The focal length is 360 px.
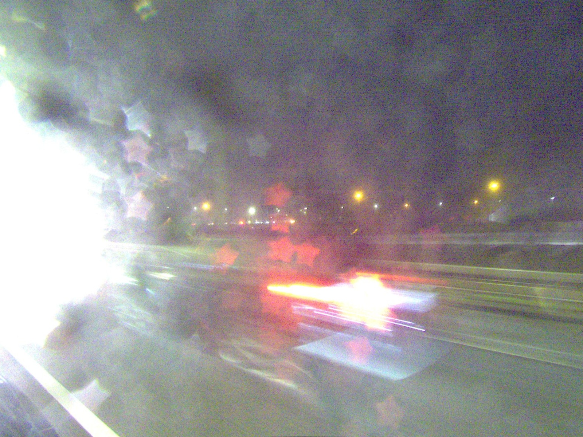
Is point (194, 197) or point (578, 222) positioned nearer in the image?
point (578, 222)

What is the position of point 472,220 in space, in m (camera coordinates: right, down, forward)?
(5.25, 0.05, 10.40)

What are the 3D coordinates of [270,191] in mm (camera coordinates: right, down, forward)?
(-1211, -1562, 21644)

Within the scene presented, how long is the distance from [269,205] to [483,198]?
12.7 metres

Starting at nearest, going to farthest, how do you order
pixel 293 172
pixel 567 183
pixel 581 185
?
pixel 581 185 < pixel 567 183 < pixel 293 172

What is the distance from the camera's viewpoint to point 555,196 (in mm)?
10407

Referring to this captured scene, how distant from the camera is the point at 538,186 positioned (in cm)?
1064

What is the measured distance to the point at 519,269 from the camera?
4.40m

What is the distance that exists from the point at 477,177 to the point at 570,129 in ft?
11.8

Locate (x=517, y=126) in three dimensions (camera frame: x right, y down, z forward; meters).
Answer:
(6.84, -2.70, 10.76)

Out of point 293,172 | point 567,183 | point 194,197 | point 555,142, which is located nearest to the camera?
point 555,142

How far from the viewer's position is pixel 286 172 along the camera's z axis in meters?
22.1

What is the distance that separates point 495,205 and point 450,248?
2282mm

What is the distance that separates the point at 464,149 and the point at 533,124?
212 centimetres

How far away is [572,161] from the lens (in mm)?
10174

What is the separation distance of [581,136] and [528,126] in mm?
1393

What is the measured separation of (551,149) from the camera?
1055cm

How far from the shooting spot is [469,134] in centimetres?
1051

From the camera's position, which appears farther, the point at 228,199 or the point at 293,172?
the point at 293,172

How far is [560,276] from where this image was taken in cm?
411

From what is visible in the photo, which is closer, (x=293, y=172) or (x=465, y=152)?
(x=465, y=152)

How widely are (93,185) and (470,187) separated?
1771 centimetres

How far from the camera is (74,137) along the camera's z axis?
62.6 feet
